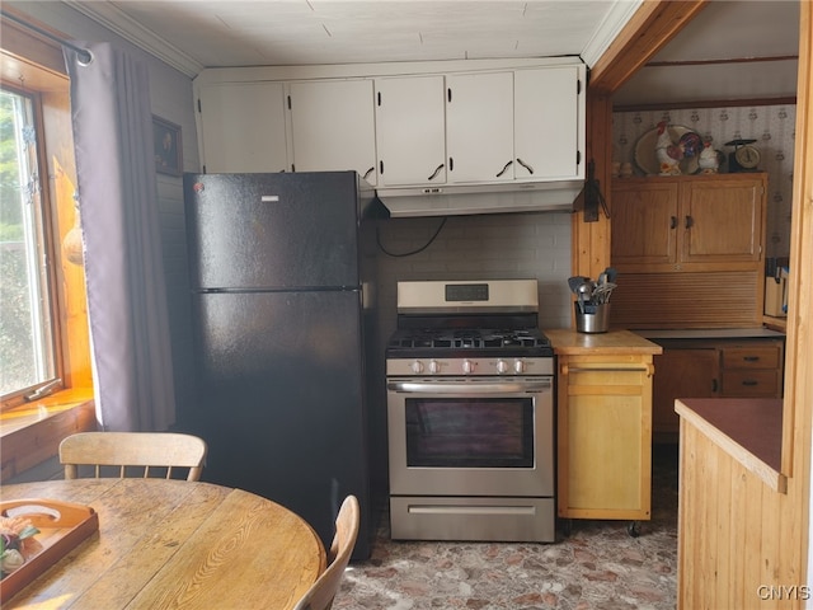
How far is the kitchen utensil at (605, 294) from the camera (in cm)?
286.7
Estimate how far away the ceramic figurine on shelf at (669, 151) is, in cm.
347.1
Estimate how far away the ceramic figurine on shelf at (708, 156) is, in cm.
345.9
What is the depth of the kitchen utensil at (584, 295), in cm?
285.0
